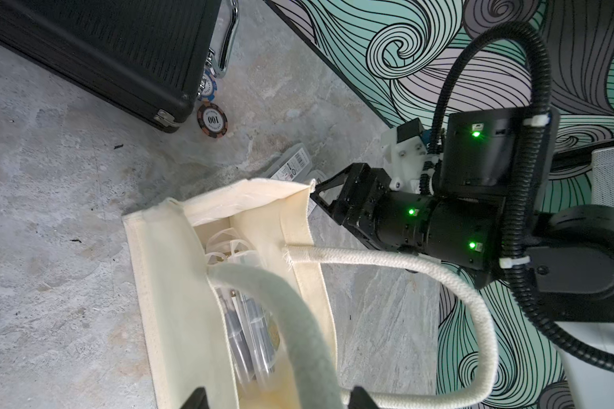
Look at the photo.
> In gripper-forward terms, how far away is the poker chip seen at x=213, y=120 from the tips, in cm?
31.2 cm
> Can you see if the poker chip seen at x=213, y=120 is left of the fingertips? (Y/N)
Y
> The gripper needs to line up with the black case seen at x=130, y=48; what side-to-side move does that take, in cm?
13.0 cm left
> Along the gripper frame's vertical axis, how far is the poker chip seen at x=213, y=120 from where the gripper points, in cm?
6.5 cm up
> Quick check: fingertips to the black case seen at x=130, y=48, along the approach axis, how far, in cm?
22.0 cm
